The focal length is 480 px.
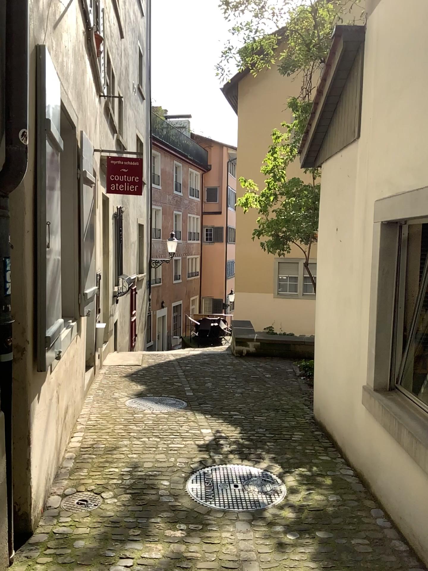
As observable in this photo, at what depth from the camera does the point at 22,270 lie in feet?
8.12

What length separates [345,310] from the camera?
155 inches

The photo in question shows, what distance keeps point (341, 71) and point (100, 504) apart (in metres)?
3.85

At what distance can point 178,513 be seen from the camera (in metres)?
2.94

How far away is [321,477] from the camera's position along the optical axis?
3498 mm

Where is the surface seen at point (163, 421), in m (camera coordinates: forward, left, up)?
(4.70, 0.52, -1.36)

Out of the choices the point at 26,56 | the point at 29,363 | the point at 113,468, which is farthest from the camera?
the point at 113,468

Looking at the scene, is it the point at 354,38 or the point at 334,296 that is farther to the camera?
the point at 334,296

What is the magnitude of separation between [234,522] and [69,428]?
1927 millimetres

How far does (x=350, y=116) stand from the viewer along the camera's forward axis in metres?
3.81

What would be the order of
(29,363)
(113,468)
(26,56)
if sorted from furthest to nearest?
(113,468), (29,363), (26,56)

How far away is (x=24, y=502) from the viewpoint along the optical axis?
2520mm

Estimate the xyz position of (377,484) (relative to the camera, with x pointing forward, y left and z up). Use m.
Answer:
(3.11, -1.06, -1.31)

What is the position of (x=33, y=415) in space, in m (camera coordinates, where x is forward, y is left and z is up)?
(2.67, 1.02, -0.74)

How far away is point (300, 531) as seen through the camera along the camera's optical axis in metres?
2.77

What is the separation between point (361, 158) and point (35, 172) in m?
2.31

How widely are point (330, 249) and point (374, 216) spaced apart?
1381mm

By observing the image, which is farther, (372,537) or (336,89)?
(336,89)

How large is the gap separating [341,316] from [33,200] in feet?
8.71

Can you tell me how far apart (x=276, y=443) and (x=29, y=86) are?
3.37 meters

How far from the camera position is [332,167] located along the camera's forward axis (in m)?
4.52

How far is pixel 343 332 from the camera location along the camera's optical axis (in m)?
3.98

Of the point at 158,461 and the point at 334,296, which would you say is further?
the point at 334,296
